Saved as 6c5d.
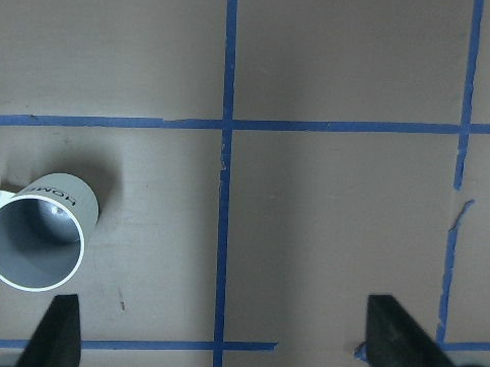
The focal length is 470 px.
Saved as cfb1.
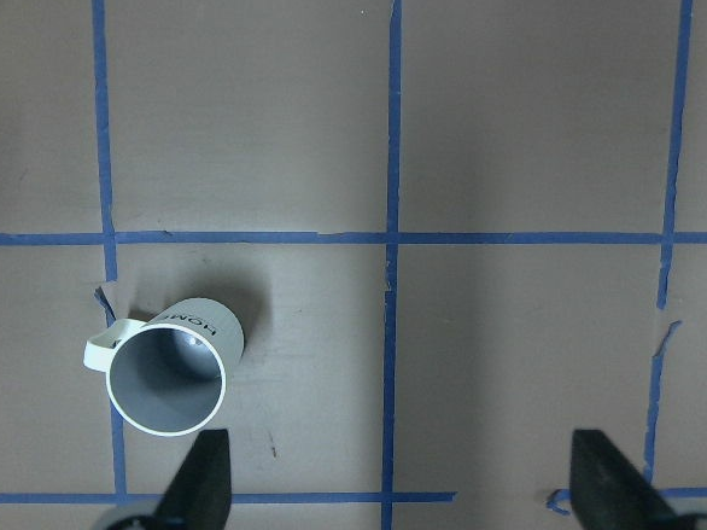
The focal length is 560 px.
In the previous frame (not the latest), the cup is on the left.
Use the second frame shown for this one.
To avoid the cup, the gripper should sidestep right.
